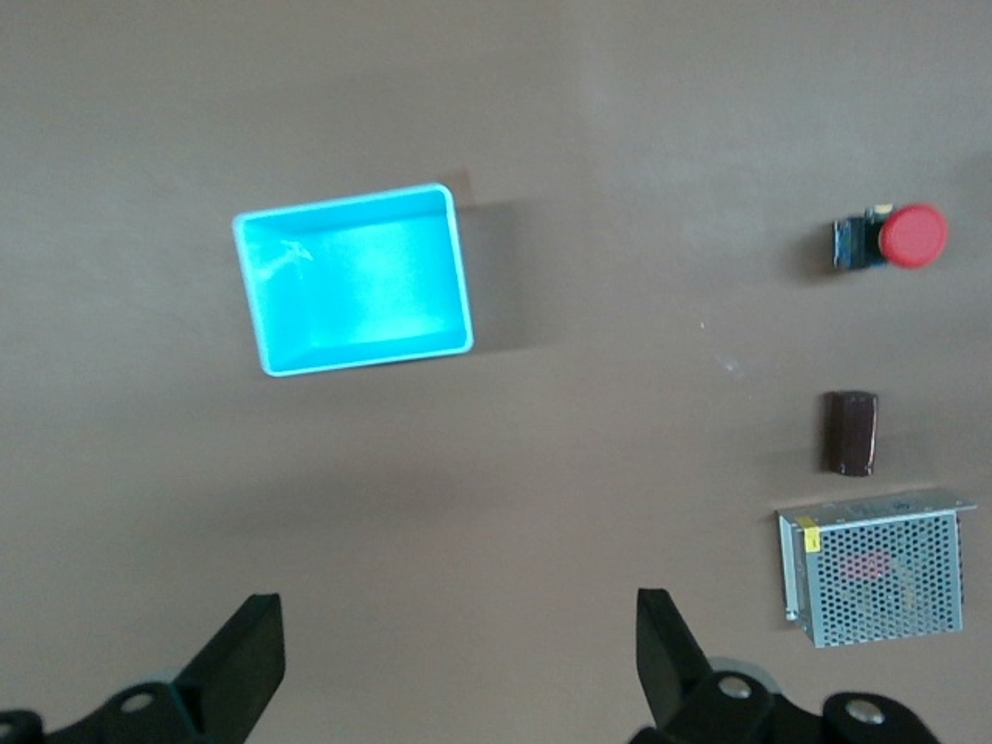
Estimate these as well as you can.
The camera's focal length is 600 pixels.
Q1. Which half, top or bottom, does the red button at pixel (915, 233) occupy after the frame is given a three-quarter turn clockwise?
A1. Top.

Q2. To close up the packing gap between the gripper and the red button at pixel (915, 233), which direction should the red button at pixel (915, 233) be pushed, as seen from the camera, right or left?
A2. Left.

